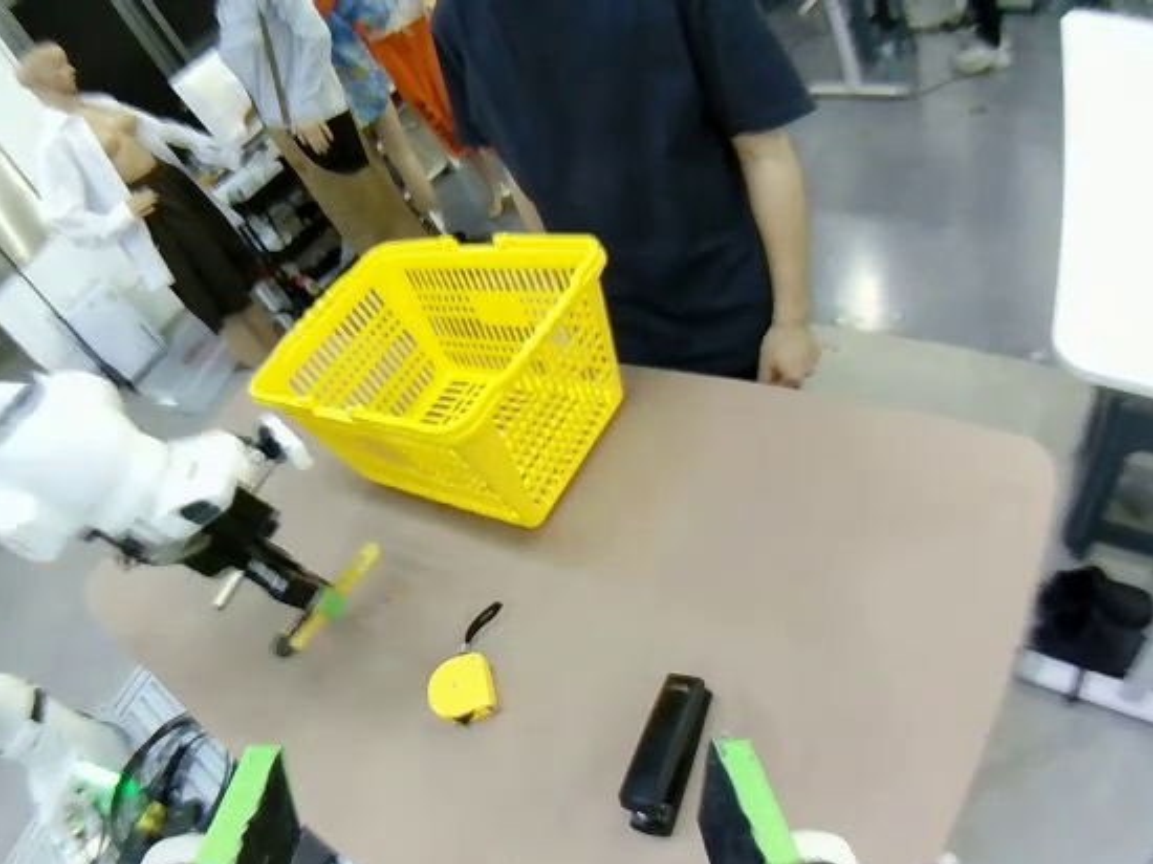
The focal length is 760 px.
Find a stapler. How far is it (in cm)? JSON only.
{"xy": [665, 751], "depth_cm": 51.2}
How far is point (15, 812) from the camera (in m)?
2.292
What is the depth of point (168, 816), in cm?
91.6
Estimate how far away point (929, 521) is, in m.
0.563
